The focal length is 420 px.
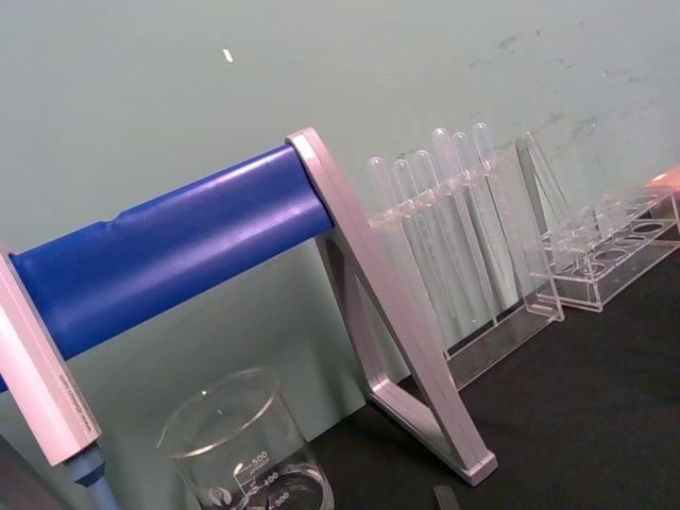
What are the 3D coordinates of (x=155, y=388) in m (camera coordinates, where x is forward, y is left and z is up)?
(0.409, 0.183, -0.137)

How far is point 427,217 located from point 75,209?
0.361m

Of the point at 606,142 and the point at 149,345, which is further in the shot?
the point at 606,142

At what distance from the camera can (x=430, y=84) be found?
513mm

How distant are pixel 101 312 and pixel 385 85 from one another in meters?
0.389

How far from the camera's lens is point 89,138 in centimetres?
38.4

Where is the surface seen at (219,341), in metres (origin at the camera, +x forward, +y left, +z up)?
(0.428, 0.125, -0.095)

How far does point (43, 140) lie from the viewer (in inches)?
14.54

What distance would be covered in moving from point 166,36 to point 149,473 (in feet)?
1.408

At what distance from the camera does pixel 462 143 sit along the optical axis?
1.662 ft

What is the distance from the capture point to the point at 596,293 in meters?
0.474

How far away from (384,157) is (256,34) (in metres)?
0.191

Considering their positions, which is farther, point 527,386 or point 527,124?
point 527,124

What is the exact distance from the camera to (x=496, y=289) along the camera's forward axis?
53.1 centimetres

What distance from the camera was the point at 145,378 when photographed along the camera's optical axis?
0.403 m

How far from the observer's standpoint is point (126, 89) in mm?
389

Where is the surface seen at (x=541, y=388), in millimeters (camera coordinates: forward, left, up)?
(387, -186, -130)

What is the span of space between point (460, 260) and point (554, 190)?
0.198 m

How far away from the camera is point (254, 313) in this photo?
1.444 feet

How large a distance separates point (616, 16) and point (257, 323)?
673mm

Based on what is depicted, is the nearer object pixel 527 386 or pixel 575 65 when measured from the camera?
pixel 527 386
